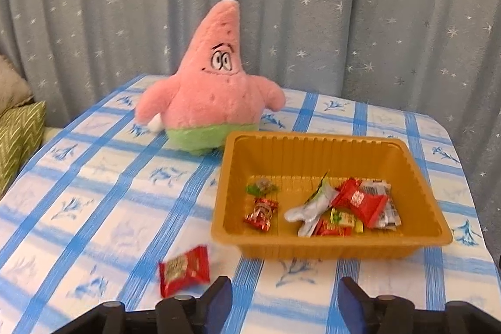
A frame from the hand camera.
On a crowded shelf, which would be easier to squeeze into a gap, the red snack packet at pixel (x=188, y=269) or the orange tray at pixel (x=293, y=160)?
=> the red snack packet
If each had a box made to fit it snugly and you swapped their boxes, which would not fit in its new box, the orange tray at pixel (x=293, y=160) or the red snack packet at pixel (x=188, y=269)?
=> the orange tray
